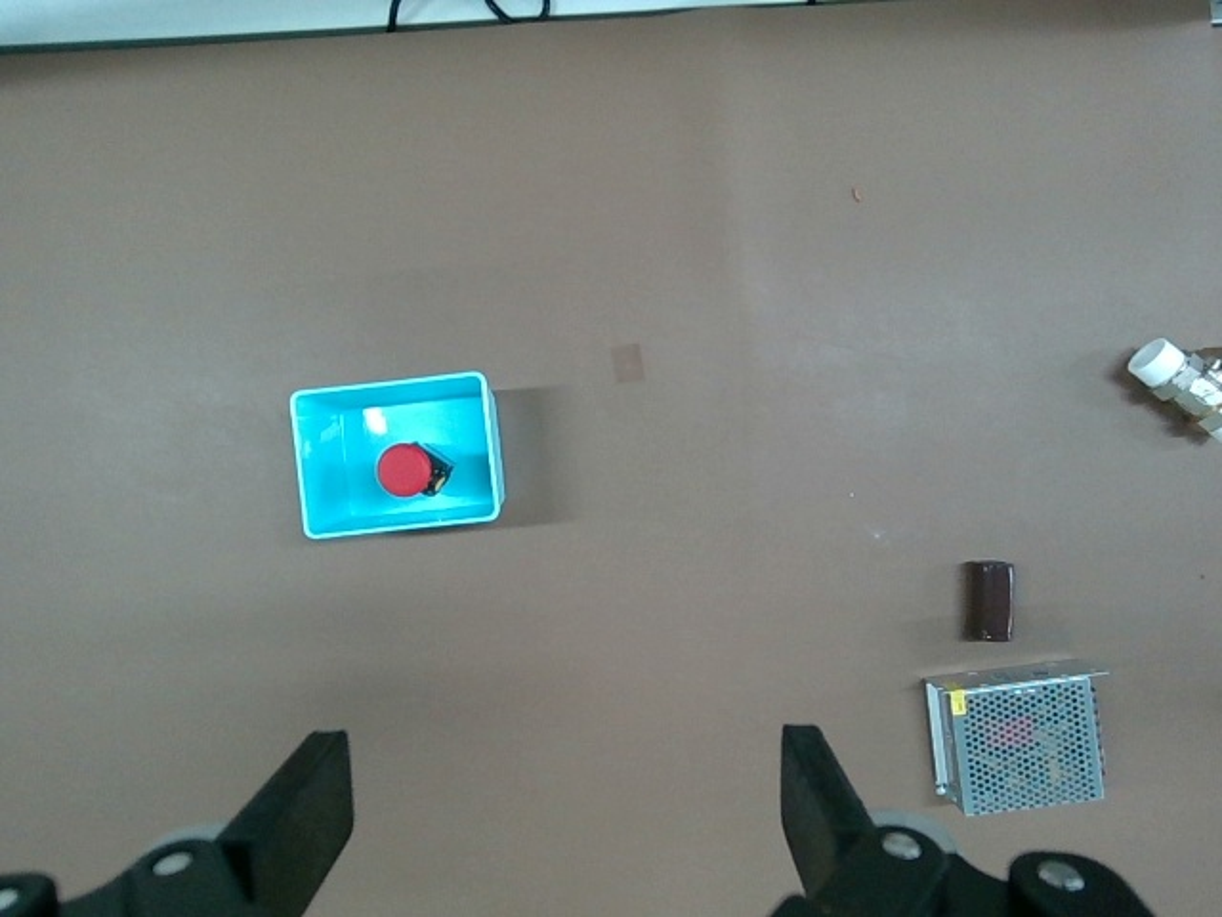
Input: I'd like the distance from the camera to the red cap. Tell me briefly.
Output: 21 in from the camera.
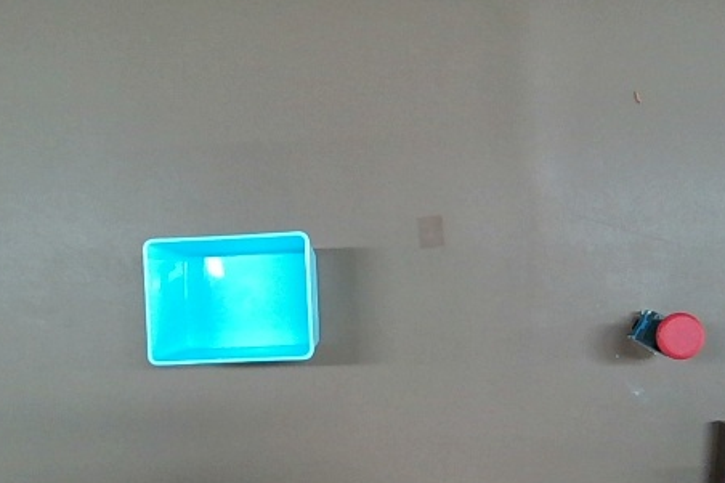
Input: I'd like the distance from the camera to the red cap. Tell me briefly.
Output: 20 in from the camera.
